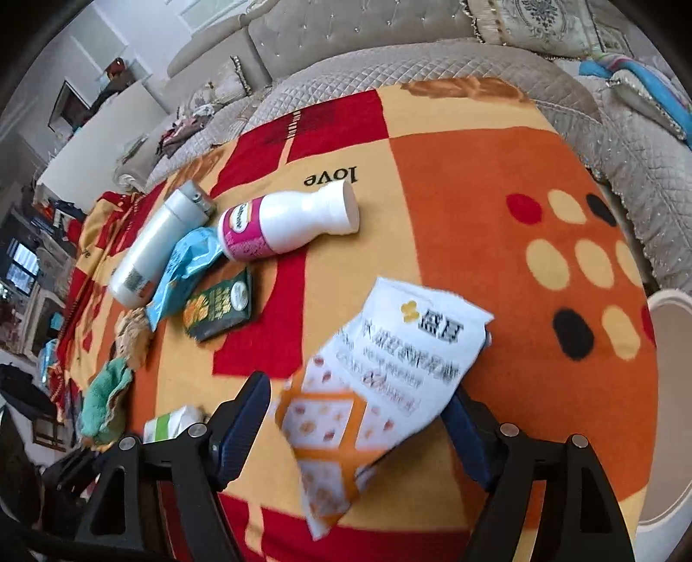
I'd like to know which is nearer the camera: the point at [465, 237] or the point at [296, 134].
the point at [465, 237]
I'd like to know which is nearer the camera: the point at [240, 169] or the point at [336, 351].
the point at [336, 351]
I'd like to know which is nearer the camera: the point at [236, 168] or the point at [480, 391].
the point at [480, 391]
Give the depth of the point at [399, 167] relative to the camera. Give it in cm. Roughly is fine.
21cm
Please estimate how far the point at [240, 169] lies from the point at [399, 167]. Give it in cm. Roughly is fine.
24cm
